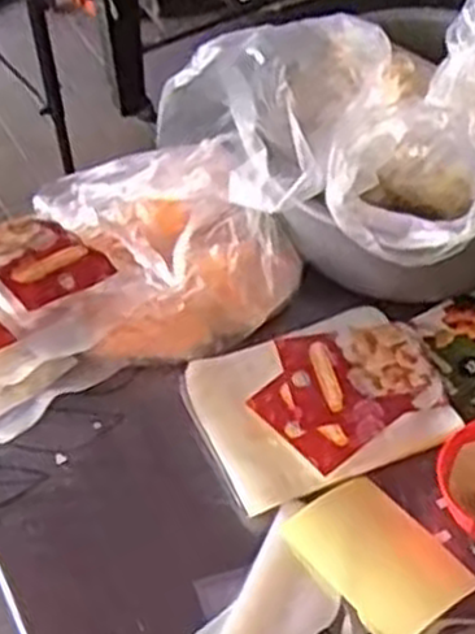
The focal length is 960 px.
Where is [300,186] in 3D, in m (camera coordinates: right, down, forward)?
(0.049, -0.100, 0.768)

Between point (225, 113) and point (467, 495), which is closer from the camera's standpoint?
point (467, 495)

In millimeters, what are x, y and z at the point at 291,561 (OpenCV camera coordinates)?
(41, 186, 719)

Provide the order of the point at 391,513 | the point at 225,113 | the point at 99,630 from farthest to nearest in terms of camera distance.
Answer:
the point at 225,113 > the point at 391,513 > the point at 99,630

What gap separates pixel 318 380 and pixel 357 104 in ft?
0.771

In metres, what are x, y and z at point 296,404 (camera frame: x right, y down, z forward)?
(0.050, 0.074, 0.807)

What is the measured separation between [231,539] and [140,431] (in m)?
0.130

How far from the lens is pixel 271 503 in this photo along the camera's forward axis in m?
0.759

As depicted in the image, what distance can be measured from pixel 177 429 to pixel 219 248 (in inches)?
6.89

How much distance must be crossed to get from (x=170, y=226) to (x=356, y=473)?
283mm

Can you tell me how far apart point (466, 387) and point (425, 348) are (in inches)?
2.00

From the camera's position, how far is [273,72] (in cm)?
76.8

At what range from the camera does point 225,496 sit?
0.763 meters

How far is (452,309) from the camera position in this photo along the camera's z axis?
88.8 cm

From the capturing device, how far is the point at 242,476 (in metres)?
0.772

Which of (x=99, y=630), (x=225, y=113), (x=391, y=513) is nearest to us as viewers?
(x=99, y=630)

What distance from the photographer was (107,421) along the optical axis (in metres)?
0.815

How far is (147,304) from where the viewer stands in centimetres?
82.7

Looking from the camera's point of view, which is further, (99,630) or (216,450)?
(216,450)

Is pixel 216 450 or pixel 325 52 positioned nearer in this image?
pixel 216 450

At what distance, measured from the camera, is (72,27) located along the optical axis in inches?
87.02

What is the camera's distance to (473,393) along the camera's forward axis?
83.1cm

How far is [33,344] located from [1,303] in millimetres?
50
